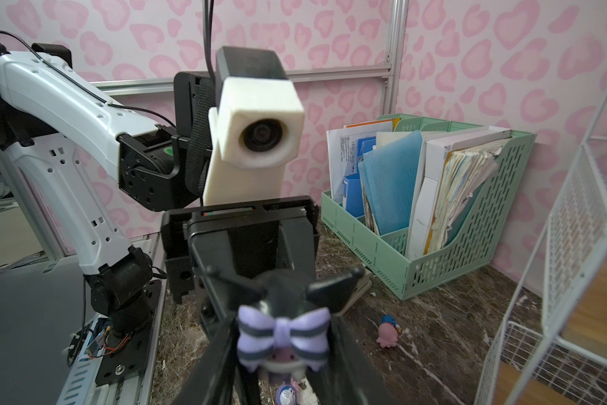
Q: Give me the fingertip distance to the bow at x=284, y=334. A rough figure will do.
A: Roughly 1 cm
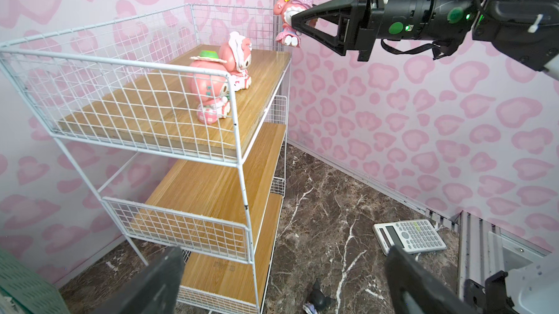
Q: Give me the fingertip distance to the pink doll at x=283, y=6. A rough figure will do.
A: Roughly 28 cm
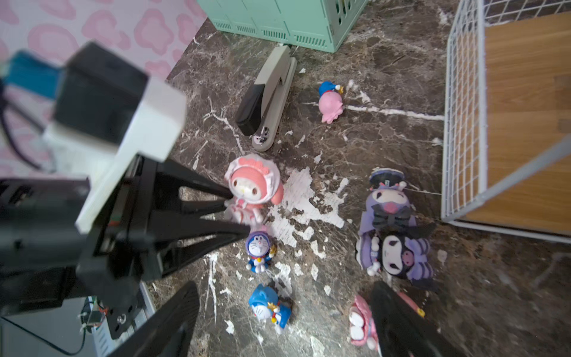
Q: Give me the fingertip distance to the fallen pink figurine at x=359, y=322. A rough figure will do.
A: Roughly 11 cm
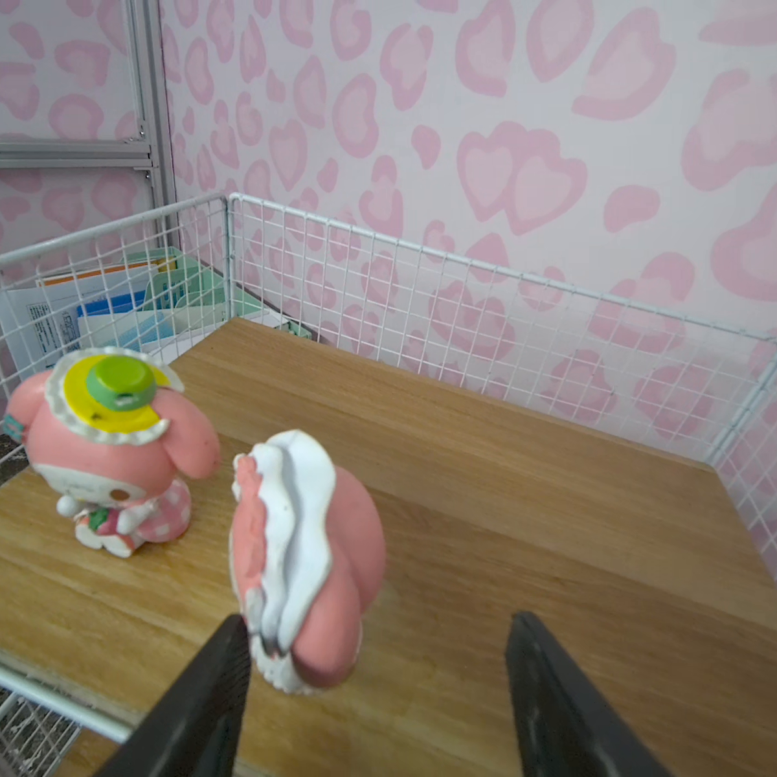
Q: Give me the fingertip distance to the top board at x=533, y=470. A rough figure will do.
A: Roughly 14 cm
